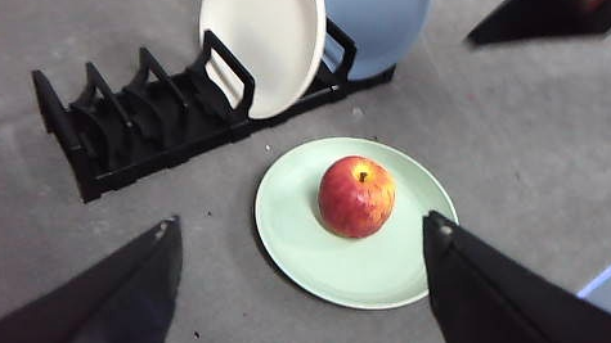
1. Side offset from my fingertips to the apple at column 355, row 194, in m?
0.048 m right
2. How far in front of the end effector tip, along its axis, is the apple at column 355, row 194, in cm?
About 36.5 cm
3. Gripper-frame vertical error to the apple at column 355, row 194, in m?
0.186 m down
